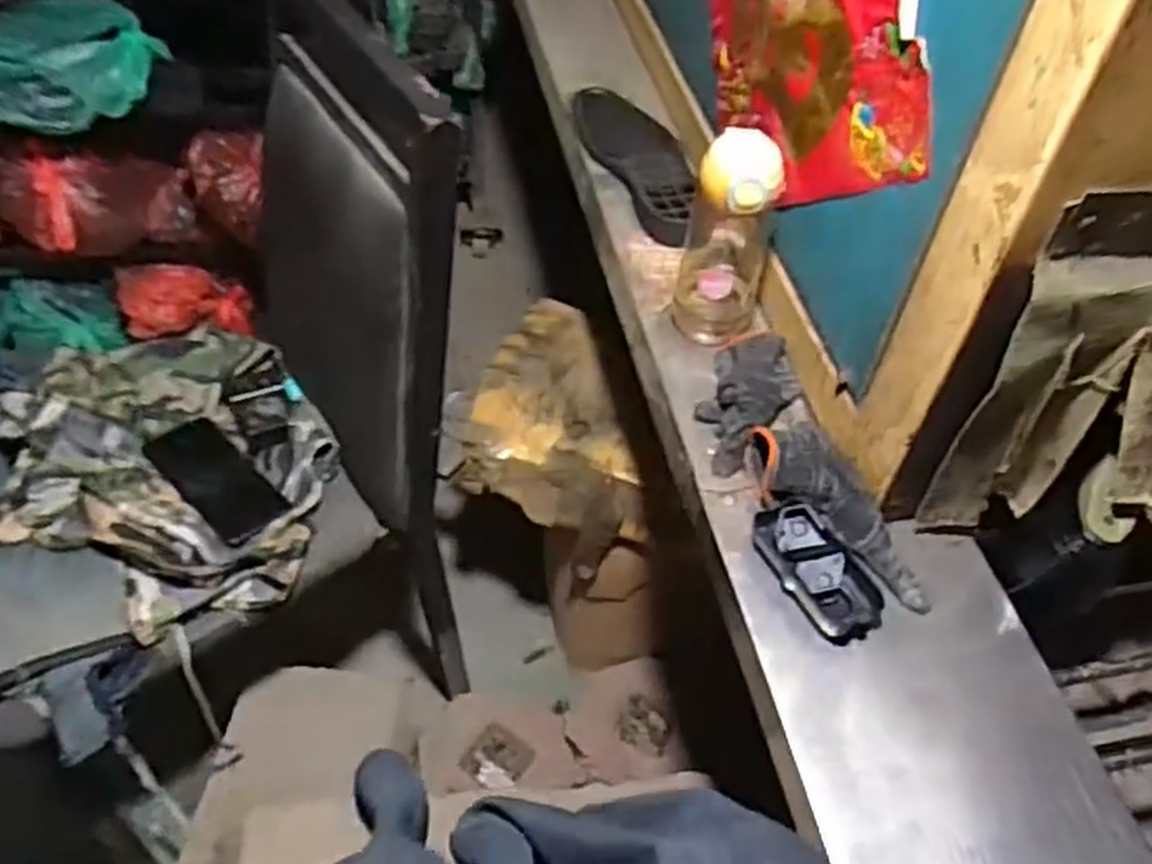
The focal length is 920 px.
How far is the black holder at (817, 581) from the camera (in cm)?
69.7
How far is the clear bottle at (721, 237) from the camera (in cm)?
81.7
